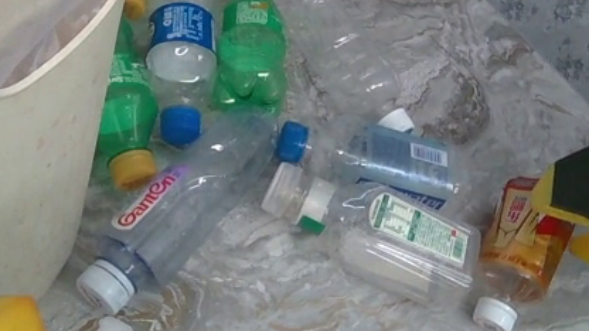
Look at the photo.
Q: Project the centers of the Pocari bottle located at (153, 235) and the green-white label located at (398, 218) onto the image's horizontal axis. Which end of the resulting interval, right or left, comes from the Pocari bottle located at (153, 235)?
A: left
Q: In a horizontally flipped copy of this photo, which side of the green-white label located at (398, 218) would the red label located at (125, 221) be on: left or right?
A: right
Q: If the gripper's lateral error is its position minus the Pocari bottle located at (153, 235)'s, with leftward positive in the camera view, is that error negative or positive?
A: negative
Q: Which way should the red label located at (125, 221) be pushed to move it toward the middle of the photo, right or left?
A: right
